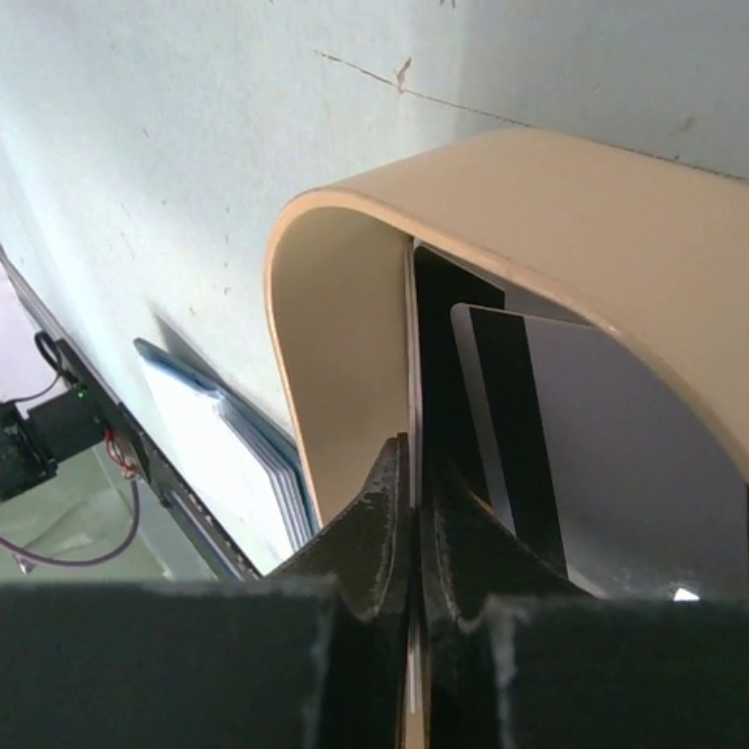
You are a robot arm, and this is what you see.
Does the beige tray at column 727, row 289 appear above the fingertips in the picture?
Yes.
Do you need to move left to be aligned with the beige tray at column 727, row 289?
No.
